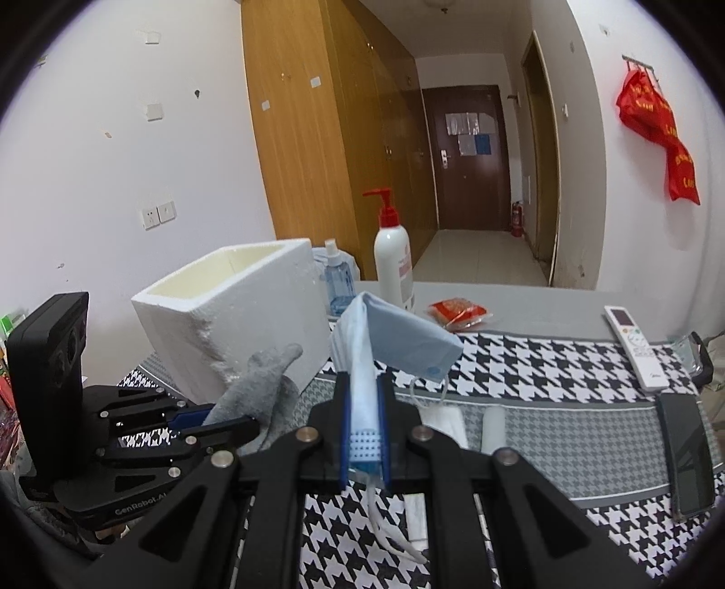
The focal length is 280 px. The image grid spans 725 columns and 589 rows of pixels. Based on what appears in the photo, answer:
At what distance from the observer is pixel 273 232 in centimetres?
169.3

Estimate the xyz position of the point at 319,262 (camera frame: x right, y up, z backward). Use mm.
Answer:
(-230, 245, -1456)

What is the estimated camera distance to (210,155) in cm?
114.4

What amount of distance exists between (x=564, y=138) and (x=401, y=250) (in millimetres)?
1737

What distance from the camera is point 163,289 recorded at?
289 millimetres

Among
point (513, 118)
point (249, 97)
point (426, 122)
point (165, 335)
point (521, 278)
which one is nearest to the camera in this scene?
point (165, 335)

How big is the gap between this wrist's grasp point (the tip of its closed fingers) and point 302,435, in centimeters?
5.5

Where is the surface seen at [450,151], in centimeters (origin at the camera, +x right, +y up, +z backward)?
(116.0, 207.6, -312.1)

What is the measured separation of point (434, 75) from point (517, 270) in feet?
9.161

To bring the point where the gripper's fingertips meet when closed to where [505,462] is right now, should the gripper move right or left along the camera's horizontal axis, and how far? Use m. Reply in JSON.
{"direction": "right", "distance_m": 0.039}

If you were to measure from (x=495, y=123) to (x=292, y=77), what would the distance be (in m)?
2.816

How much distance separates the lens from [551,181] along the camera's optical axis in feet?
6.285

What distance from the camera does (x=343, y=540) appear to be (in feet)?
0.519

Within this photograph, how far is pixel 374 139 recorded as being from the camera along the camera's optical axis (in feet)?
5.256

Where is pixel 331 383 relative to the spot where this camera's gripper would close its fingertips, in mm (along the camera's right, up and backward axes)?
(-39, -55, -198)

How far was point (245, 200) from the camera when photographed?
143.3 centimetres

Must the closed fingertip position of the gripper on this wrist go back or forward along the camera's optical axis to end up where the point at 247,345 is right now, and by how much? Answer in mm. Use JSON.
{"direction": "forward", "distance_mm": 108}

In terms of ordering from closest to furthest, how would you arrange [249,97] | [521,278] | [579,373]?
1. [579,373]
2. [249,97]
3. [521,278]

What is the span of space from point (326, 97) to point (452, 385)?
1.486 metres

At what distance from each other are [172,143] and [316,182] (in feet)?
2.718

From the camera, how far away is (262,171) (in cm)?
150.8

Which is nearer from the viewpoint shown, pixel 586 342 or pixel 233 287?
pixel 233 287

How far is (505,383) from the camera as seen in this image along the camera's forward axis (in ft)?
0.904

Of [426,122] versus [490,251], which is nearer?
[490,251]

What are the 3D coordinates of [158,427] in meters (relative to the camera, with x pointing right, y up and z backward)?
(-0.144, -0.084, -0.143)

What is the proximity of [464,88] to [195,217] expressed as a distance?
3.516m
